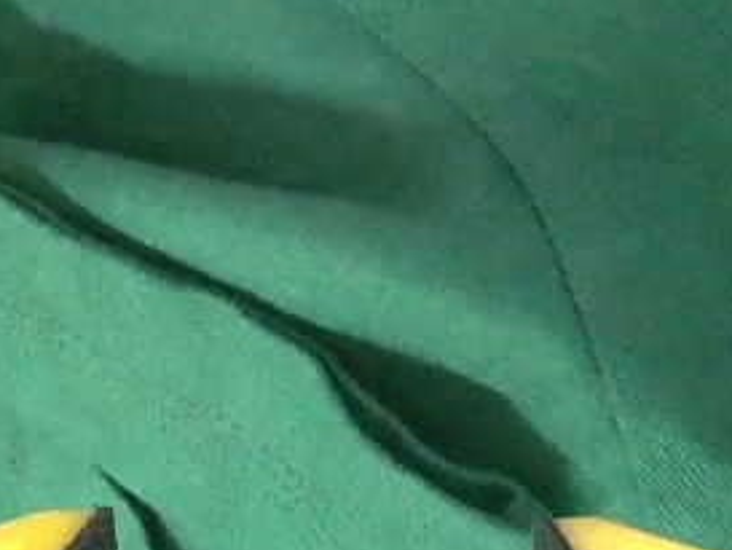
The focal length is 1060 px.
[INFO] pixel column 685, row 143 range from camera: 12 centimeters
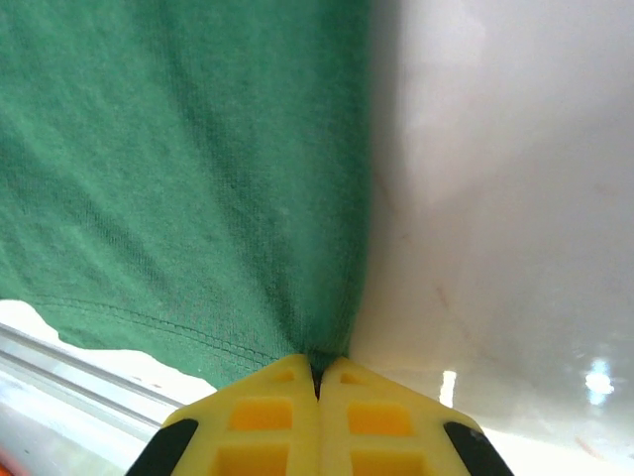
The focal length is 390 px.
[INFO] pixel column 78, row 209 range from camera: 12 centimeters
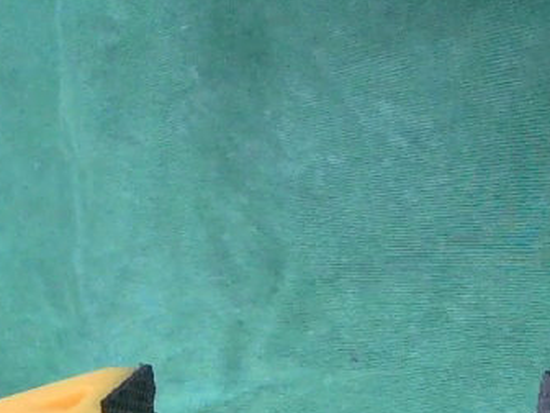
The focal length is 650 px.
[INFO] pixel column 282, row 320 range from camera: 18 centimeters
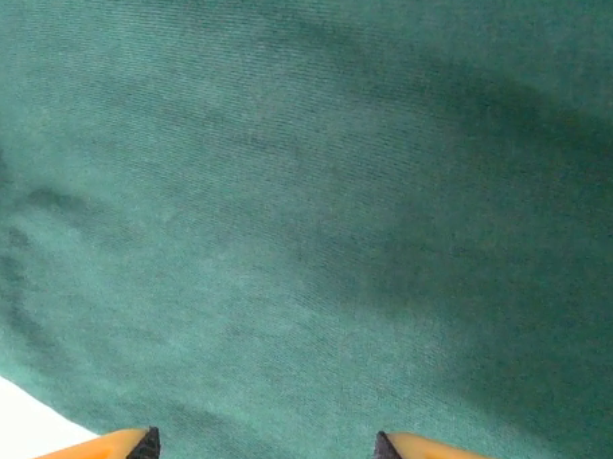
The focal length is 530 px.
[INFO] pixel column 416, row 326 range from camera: 11 centimeters
